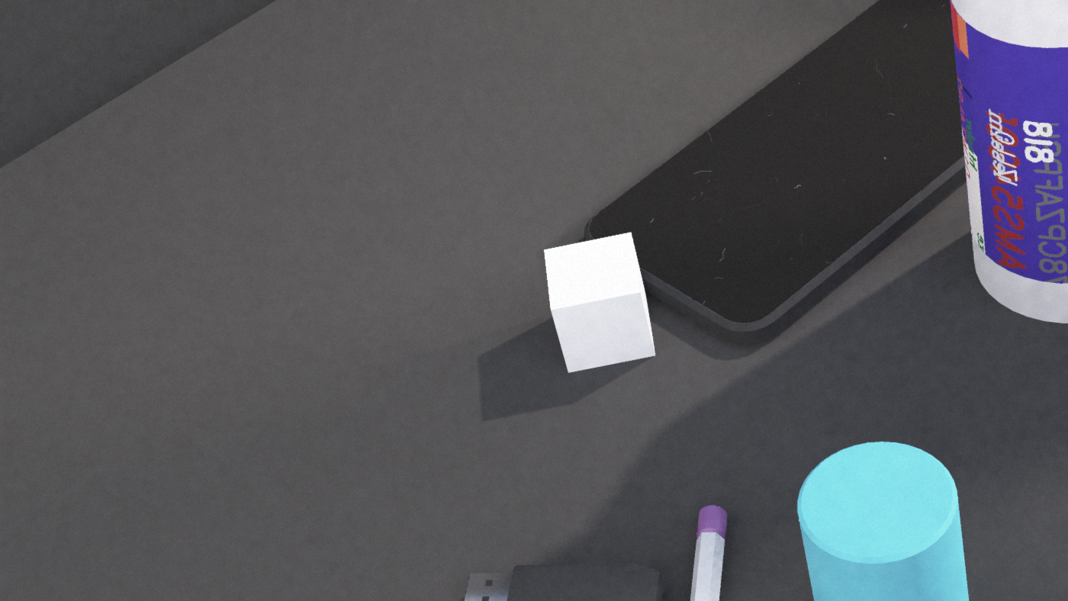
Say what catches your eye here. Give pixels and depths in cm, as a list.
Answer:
- block [599, 303]: 58.8 cm

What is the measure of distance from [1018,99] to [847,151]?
10.8 cm

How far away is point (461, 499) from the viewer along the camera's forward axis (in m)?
0.579

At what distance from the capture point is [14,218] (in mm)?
709

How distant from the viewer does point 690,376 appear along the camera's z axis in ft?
1.949

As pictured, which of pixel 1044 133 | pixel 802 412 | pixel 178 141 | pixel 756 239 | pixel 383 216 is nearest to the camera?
pixel 1044 133

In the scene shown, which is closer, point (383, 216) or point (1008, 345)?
point (1008, 345)

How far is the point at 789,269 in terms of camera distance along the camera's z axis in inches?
23.80

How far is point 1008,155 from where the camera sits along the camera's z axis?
0.547 metres

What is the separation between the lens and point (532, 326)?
2.039 feet

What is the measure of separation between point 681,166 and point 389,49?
0.136 meters

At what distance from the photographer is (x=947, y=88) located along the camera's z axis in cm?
64.7

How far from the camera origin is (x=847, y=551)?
18.23 inches

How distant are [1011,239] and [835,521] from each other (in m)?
0.132

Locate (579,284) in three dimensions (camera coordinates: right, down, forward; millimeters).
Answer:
(13, -5, 593)

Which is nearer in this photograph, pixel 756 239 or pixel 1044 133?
pixel 1044 133

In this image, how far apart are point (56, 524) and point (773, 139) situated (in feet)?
0.779

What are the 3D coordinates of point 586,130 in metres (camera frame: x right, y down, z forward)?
(0.017, -0.054, 0.681)
